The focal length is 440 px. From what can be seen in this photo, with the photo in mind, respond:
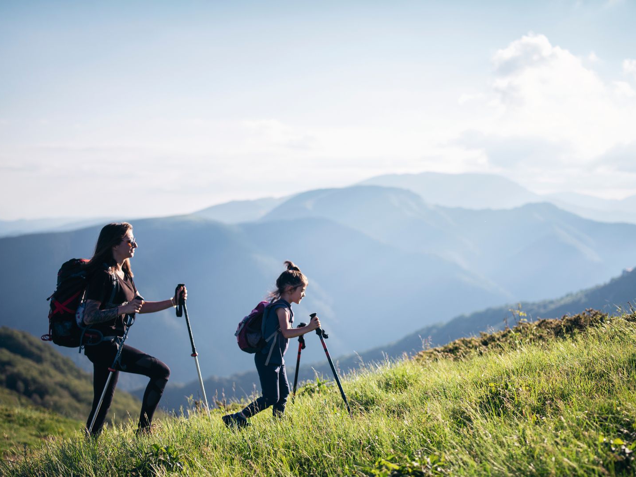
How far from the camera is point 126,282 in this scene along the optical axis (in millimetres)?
5826

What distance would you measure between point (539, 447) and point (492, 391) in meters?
1.27

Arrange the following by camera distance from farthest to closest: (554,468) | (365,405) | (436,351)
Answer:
(436,351) → (365,405) → (554,468)

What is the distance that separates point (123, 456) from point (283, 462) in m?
1.84

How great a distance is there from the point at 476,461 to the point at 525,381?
1.32 meters

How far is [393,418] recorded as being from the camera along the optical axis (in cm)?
440

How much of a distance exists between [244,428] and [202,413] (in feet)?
5.62

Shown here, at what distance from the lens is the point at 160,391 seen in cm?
547

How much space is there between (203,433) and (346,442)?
1786mm

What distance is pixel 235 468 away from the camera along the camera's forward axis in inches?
158

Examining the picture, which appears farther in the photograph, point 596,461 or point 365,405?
point 365,405

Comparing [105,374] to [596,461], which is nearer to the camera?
[596,461]

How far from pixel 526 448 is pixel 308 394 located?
13.3 feet

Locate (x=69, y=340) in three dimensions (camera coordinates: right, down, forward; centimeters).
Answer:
(-278, 115, 530)

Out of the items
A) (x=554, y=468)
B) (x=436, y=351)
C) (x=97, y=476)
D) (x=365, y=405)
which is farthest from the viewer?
(x=436, y=351)

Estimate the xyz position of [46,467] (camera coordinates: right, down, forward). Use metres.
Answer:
(-2.77, 2.36, 4.83)

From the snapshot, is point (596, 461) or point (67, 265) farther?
point (67, 265)

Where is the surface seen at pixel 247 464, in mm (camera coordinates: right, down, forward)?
(-635, 2083, 4161)

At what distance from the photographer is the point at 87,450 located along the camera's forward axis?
16.1ft

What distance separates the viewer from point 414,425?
3.97m

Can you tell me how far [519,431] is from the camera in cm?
340

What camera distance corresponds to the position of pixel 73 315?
5.30m

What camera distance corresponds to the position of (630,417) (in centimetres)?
318
